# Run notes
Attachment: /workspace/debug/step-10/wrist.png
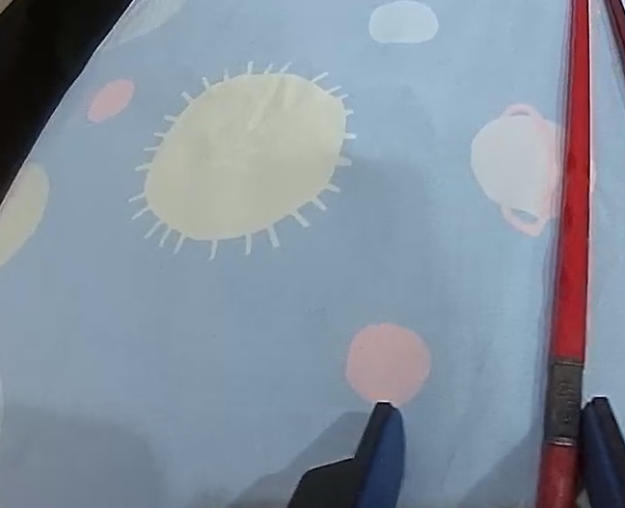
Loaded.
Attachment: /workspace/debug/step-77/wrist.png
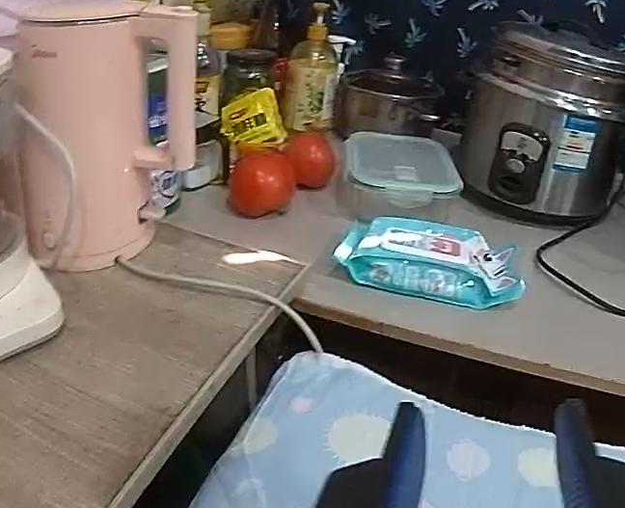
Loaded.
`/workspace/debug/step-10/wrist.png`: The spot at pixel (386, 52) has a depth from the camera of 18 cm.
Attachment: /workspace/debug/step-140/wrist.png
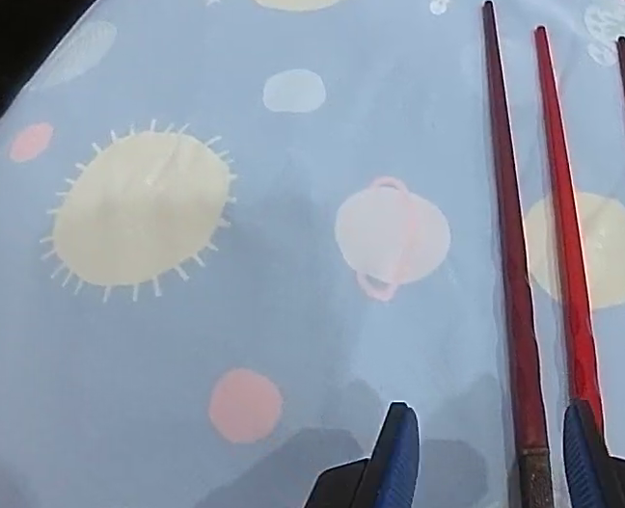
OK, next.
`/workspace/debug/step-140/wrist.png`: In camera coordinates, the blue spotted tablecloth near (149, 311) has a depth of 17 cm.
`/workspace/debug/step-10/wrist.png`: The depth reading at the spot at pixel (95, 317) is 16 cm.
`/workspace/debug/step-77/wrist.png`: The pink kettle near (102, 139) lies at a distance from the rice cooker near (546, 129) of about 54 cm.
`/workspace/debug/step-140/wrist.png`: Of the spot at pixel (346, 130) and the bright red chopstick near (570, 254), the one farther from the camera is the spot at pixel (346, 130).
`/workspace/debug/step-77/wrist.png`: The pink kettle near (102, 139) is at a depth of 52 cm.
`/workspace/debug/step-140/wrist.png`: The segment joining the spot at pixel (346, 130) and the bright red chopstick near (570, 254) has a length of 9 cm.
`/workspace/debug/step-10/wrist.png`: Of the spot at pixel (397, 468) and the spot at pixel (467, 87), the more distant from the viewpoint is the spot at pixel (467, 87).
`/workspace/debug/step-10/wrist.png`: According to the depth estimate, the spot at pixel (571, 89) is 16 cm from the camera.
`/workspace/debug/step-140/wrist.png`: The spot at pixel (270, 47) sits 23 cm from the camera.
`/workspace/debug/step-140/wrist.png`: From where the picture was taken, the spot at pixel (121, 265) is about 18 cm away.
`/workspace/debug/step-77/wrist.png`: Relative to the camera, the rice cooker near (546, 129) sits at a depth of 72 cm.
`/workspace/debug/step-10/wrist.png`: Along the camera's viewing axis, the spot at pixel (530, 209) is 14 cm out.
